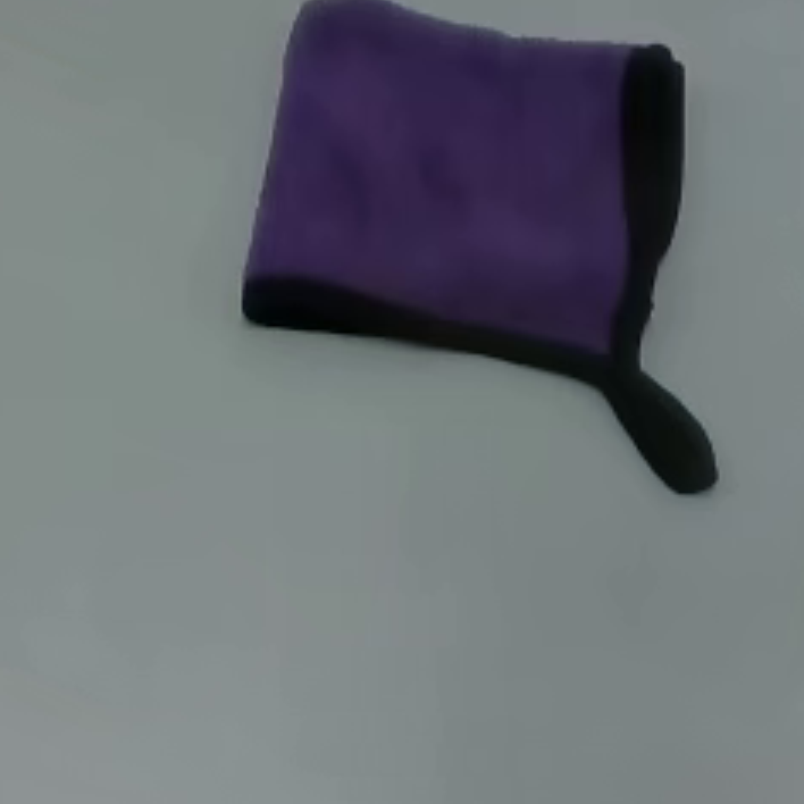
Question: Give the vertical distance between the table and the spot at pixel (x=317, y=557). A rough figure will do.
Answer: Its height is 0 centimetres.

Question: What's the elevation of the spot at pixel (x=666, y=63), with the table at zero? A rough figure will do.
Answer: It's 2 centimetres up.

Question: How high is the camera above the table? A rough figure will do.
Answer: It's 46 centimetres up.

